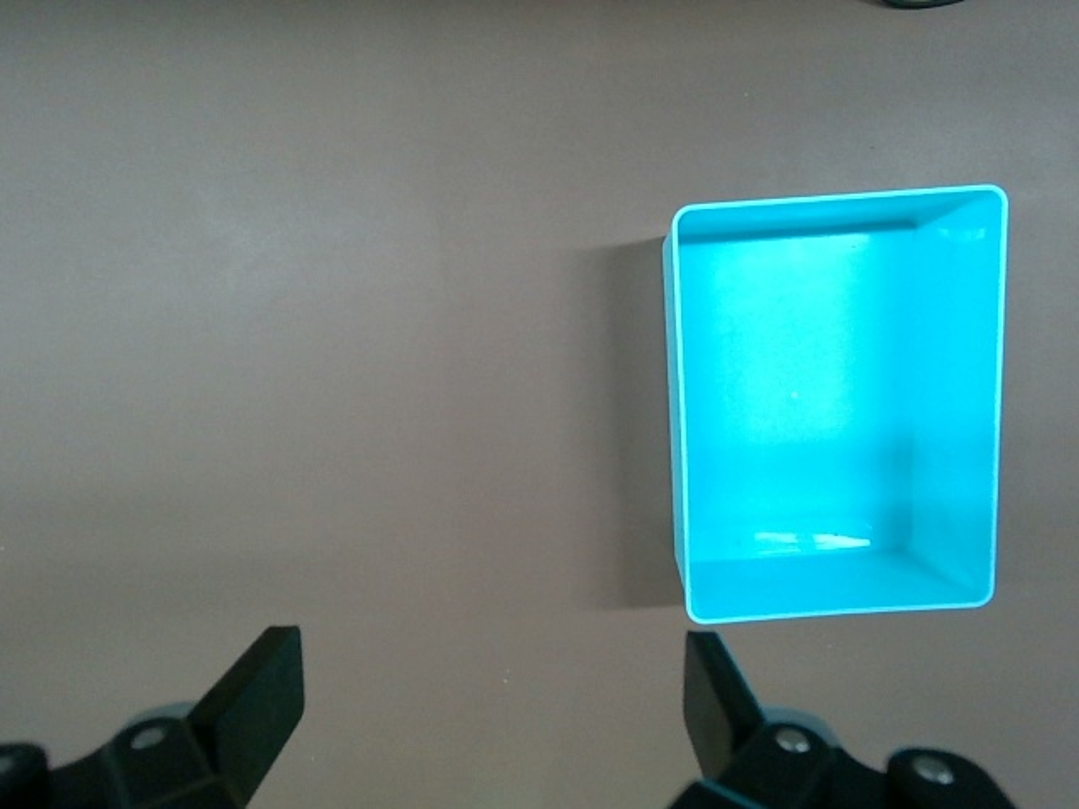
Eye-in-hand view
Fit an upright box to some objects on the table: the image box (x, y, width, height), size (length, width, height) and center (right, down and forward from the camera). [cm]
- blue plastic bin: [664, 185, 343, 439]; [32.5, 24.9, 9.2]; [22.8, -0.1, 53.9] cm

